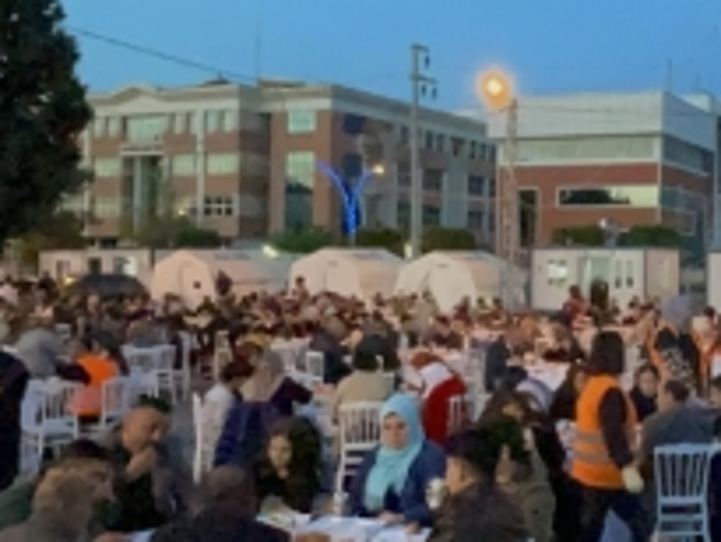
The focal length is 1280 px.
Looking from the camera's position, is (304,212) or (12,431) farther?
(304,212)

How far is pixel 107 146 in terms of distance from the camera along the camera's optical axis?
254 ft

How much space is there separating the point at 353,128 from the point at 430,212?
8.36 metres

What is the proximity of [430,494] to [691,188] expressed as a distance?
227 feet

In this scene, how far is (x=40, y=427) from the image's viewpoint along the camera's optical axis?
1165cm

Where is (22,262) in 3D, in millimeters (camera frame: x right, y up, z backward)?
(-14408, 426, -60876)

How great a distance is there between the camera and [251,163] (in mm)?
72727

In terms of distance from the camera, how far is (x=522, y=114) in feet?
242

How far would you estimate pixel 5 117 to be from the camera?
18.6 m

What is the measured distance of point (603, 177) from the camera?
7028cm

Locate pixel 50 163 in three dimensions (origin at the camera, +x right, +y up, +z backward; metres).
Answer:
(-4.16, 1.50, -19.09)

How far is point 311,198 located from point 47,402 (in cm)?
5933

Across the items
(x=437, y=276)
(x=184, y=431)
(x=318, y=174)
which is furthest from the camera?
(x=318, y=174)

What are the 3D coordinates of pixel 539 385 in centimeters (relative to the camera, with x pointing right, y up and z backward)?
(169, -108, -1203)

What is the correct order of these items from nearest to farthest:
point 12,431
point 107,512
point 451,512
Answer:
point 451,512 < point 107,512 < point 12,431

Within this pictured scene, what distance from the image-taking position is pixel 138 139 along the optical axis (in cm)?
7730

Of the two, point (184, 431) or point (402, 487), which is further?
point (184, 431)

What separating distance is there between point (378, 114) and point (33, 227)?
181 feet

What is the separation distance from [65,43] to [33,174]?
6.16 feet

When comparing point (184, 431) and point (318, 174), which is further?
point (318, 174)

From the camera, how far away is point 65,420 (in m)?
12.1

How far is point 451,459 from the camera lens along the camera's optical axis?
560cm

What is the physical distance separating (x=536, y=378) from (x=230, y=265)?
26.3 meters
